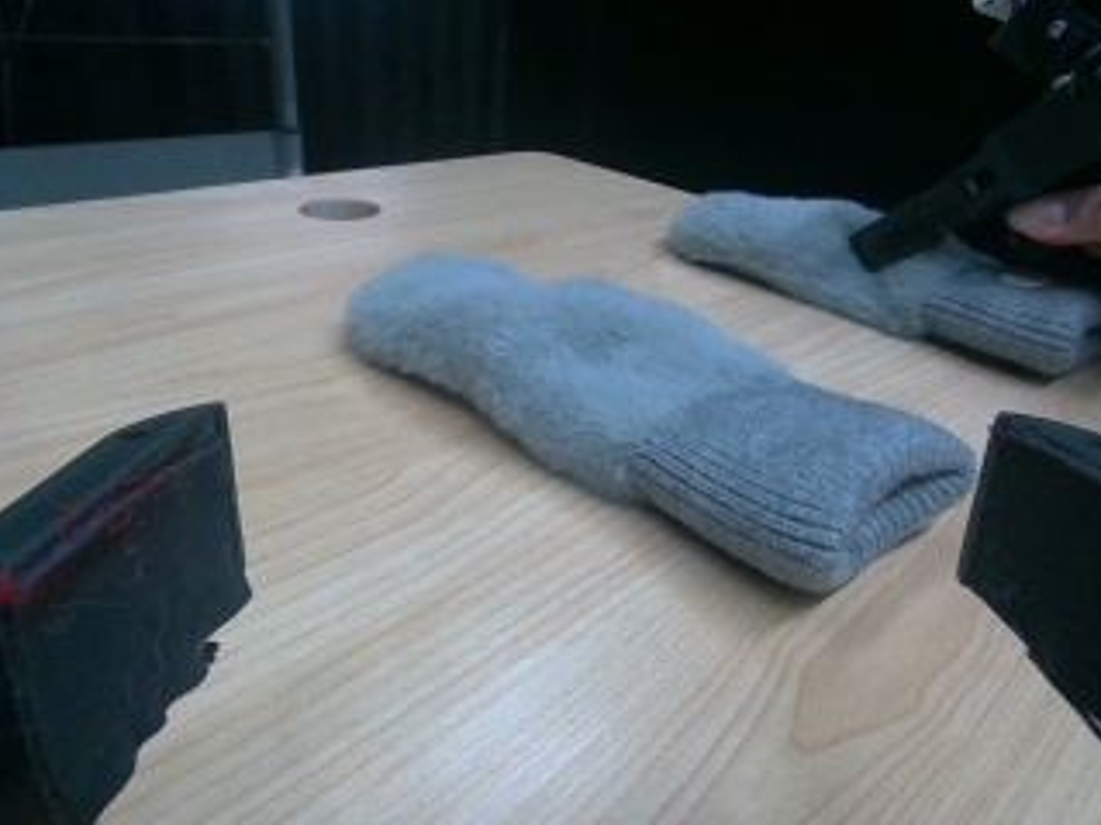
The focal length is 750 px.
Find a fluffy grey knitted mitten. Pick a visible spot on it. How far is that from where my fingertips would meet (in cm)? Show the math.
Where the fingertips would meet: pixel (599, 454), depth ≈ 11.2 cm
Fluffy grey knitted mitten: pixel (799, 471), depth ≈ 18.7 cm
Ahead = object depth − fingertip depth = 18.7 − 11.2 = 7.5 cm
Right of the fingertips ≈ 5.7 cm
Down from the fingertips ≈ 0.9 cm
Distance = √(ahead² + right² + down²) = √(7.5² + 5.7² + 0.9²) = 9.5 cm
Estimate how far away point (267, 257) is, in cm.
38.4
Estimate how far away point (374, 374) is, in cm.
28.3
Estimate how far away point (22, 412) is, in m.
0.241
